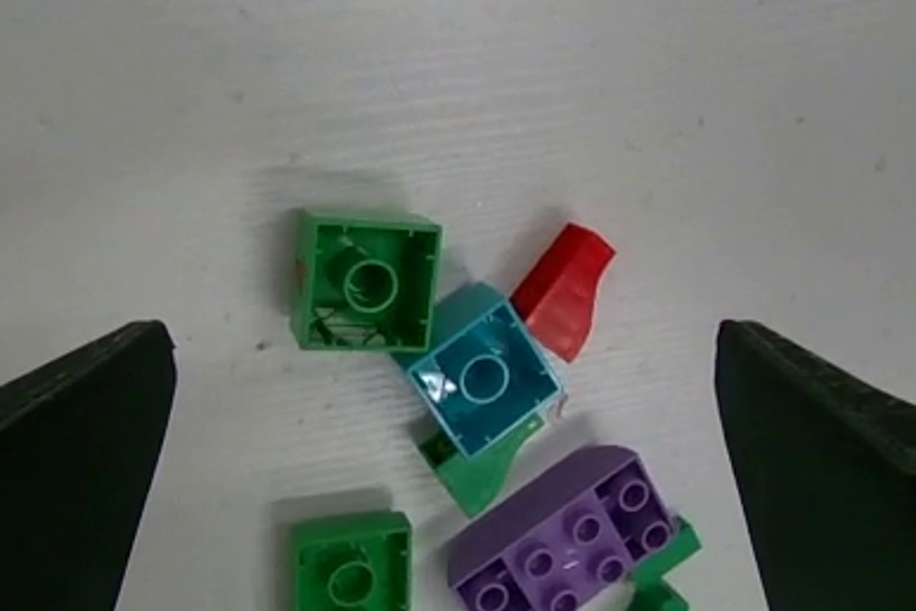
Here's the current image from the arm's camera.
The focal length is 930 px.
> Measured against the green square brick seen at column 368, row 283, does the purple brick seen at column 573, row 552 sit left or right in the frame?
right
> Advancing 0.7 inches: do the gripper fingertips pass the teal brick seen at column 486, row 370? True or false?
false
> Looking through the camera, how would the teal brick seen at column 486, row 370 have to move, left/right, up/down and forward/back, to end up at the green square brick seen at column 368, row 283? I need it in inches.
left by 1.1 inches / up by 0.9 inches / back by 0.6 inches
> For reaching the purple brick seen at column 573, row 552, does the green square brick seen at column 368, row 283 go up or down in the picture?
down
